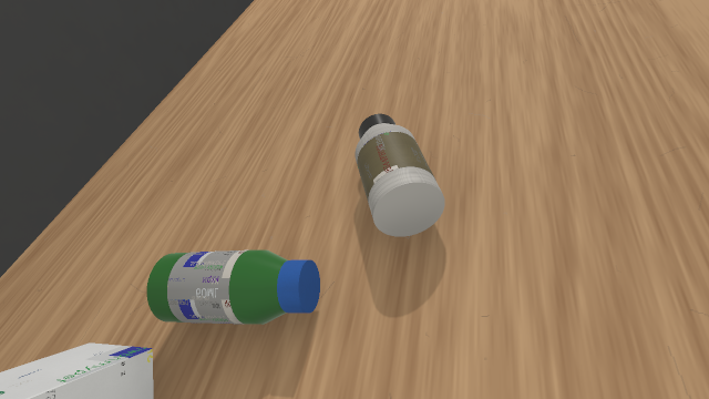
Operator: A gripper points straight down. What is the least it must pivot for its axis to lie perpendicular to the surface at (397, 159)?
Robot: 8 degrees
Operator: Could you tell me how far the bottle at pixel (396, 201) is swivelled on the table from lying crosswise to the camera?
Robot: 80 degrees
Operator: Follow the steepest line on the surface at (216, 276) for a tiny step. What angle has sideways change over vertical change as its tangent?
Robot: 73 degrees
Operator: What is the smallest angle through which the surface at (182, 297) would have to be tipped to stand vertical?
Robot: 41 degrees
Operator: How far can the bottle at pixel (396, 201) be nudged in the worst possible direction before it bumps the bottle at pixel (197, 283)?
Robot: 4.4cm
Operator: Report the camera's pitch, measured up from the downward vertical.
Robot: 47 degrees
